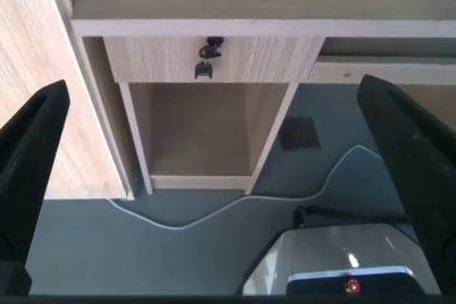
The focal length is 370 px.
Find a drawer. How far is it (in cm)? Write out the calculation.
Location: (148, 59)
Endpoints: (109, 59), (314, 59)
Span in pixels = 314 - 109 = 205 px
Physical span ≈ 28.5 cm
Depth = focal length · physical span / span in pixels = 370 · 28.5 / 205 = 51.4 cm
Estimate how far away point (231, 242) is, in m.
0.975
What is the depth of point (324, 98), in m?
1.215
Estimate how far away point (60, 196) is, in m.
0.925
